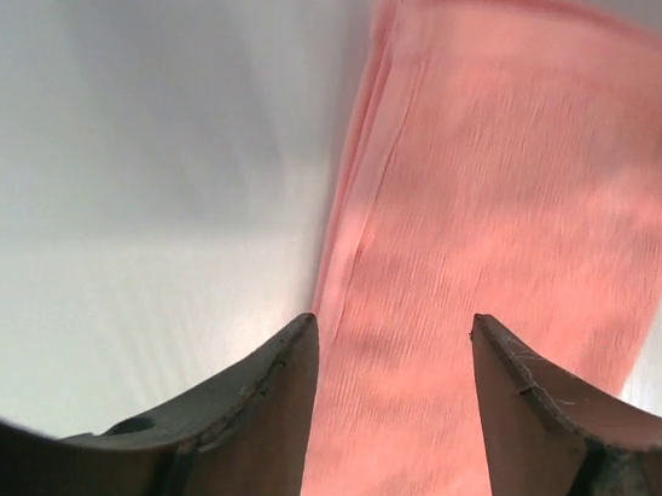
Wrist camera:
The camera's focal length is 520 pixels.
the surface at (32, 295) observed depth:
166 mm
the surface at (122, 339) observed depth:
176 mm
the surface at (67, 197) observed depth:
156 mm
